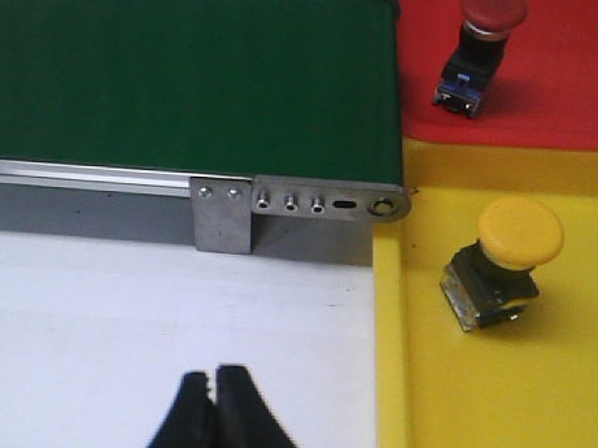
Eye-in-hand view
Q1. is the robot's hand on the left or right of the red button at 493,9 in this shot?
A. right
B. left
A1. B

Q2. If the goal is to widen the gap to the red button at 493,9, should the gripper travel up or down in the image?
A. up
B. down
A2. B

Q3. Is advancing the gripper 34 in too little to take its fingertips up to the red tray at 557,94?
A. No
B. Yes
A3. A

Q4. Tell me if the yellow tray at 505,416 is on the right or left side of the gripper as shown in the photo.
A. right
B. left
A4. A

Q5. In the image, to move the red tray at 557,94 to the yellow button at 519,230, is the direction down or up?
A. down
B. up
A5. A

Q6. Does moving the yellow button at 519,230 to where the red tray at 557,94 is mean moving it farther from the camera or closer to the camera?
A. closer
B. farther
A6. B

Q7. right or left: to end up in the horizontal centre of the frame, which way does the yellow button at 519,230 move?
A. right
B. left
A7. B

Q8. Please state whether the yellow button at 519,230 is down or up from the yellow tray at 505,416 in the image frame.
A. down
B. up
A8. B

